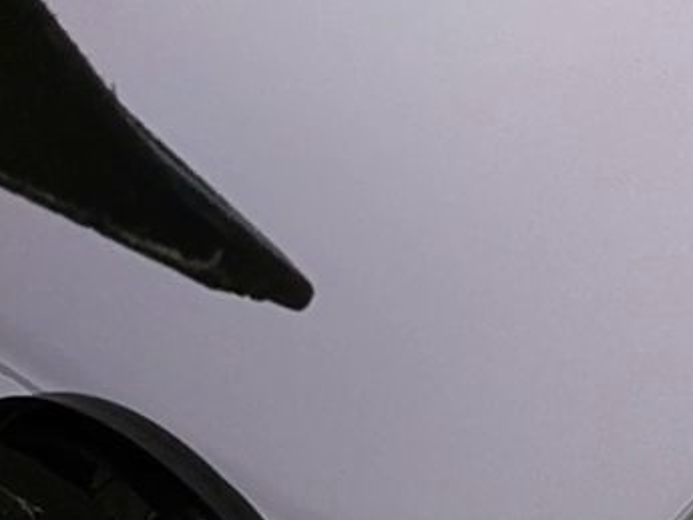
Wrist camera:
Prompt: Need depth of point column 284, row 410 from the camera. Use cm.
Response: 61.6 centimeters

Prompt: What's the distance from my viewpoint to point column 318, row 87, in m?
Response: 0.552 meters

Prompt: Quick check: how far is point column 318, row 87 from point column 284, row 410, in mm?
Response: 286 millimeters

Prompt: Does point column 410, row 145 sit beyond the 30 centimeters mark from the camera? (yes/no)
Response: Yes

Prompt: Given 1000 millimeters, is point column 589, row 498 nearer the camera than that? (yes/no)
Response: Yes

